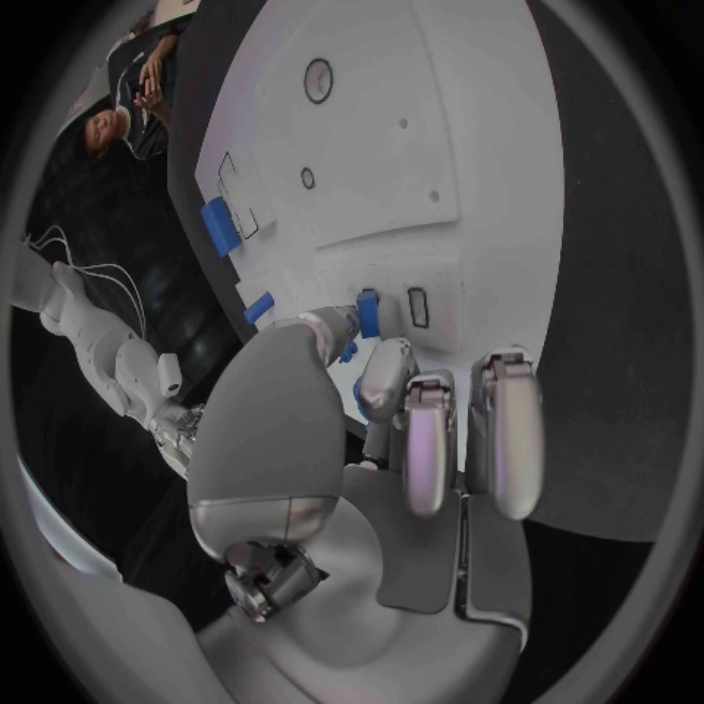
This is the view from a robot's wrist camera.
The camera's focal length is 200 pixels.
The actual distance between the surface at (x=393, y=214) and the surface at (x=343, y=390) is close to 21.1 centimeters.
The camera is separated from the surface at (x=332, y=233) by 12.7 centimeters.
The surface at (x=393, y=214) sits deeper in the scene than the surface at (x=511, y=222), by 2.7 centimeters.
